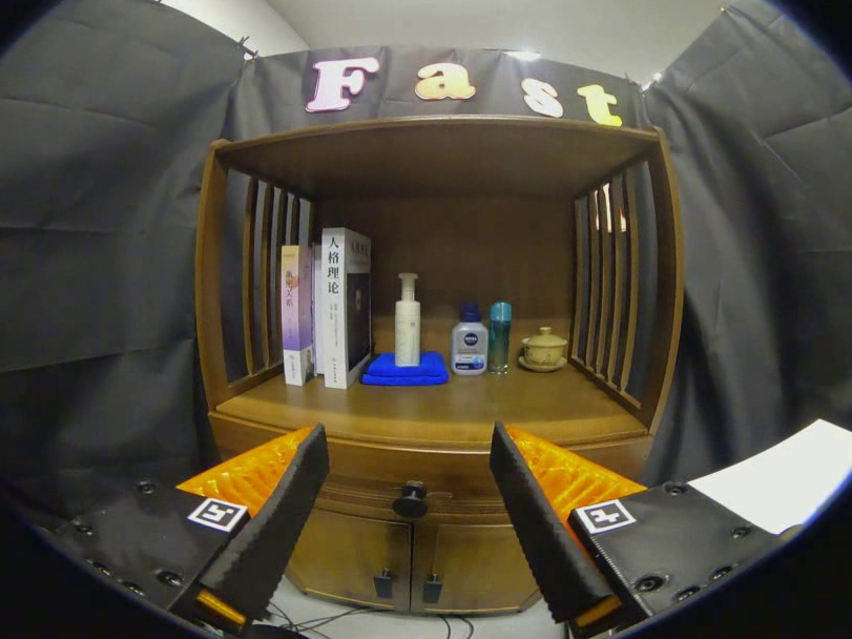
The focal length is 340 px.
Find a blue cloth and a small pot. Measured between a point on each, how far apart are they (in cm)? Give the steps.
Blue cloth: at (427, 373), depth ≈ 52.3 cm
Small pot: at (543, 347), depth ≈ 55.7 cm
Offset across the image ≈ 20.4 cm
Depth offset = 55.7 - 52.3 = 3.4 cm
Distance = sqrt(offset across the image^2 + depth offset^2) = sqrt(20.4^2 + 3.4^2) = 20.7 cm
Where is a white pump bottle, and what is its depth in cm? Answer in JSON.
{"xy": [408, 308], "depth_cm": 58.0}
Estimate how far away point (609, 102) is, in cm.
101.5
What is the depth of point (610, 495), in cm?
7.1
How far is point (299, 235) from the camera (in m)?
0.651
